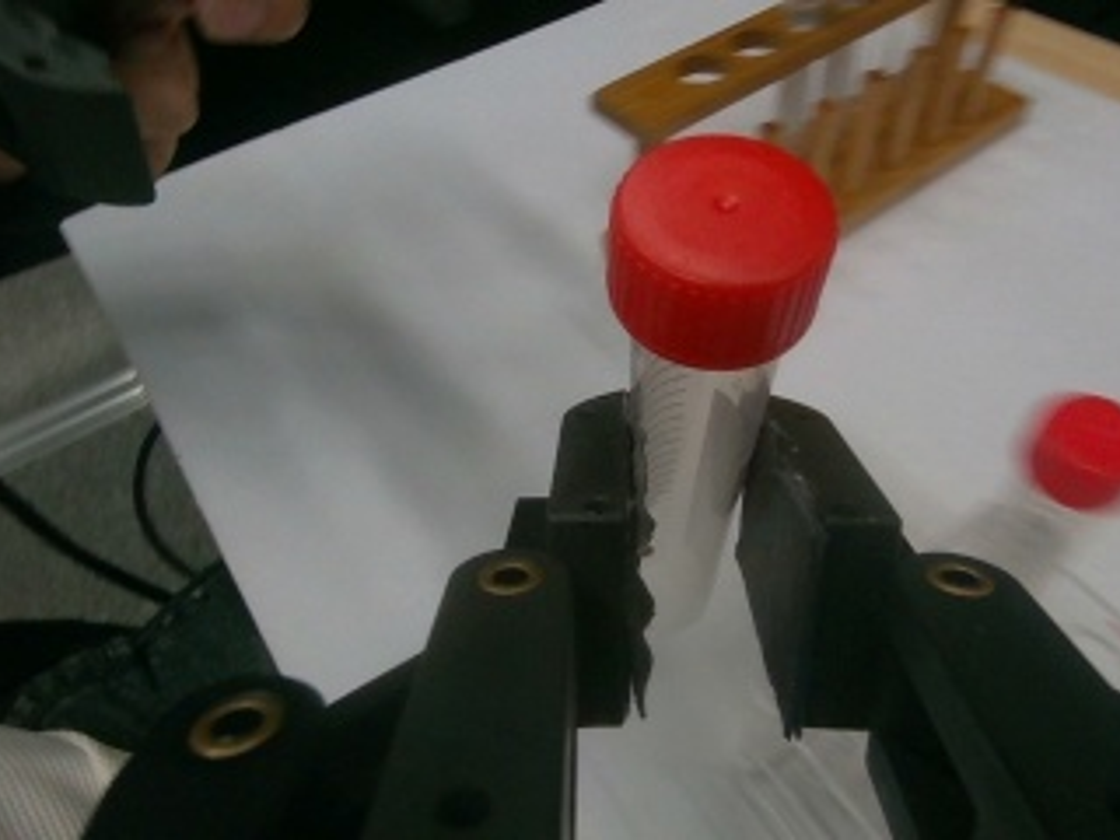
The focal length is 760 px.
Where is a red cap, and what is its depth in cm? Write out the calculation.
Position in the image: (1093, 442)
Endpoints: (1065, 501), (1113, 404)
Apparent span = √((1113 − 1065)² + (501 − 404)²) = 108 px
True span ≈ 2.1 cm
Distance from the camera = focal length × true span ÷ apparent span = 760 × 2.1 ÷ 108 = 14.8 cm
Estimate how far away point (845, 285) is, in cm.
34.5
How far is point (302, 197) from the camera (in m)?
0.411
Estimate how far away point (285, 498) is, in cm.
29.1
